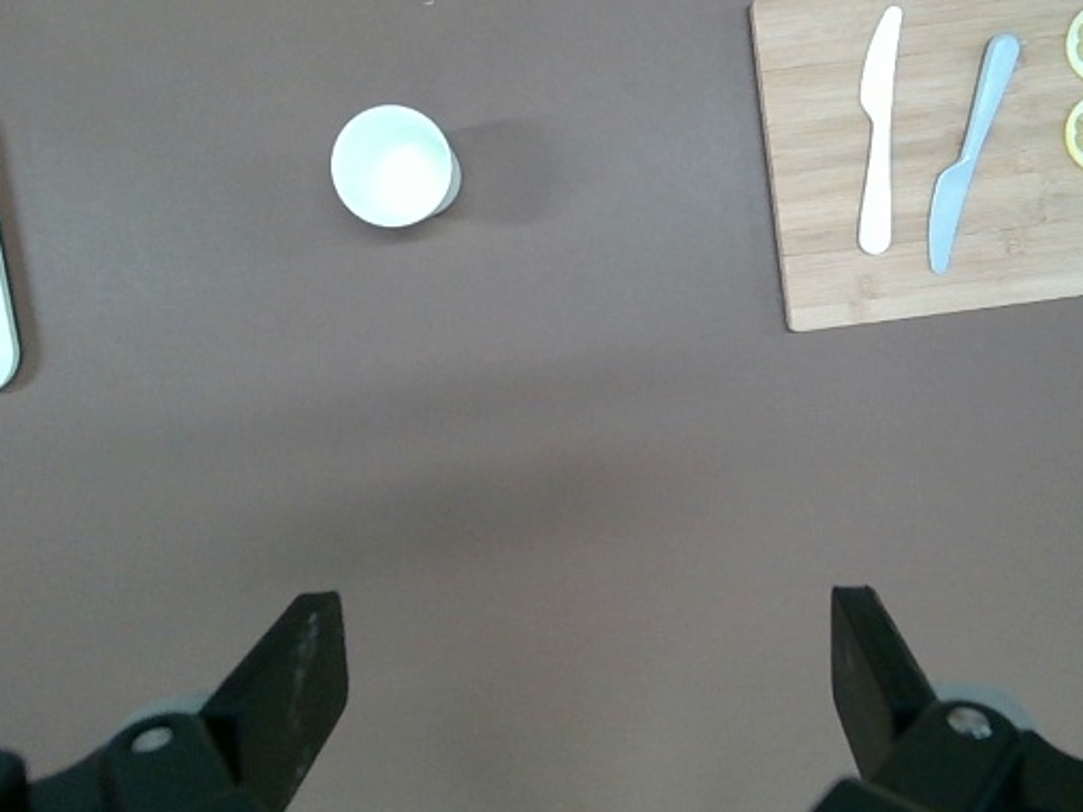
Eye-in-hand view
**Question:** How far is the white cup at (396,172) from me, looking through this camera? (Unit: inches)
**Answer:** 22.0 in, roughly.

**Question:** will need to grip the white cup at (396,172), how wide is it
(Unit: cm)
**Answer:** Best guess: 7.6 cm.

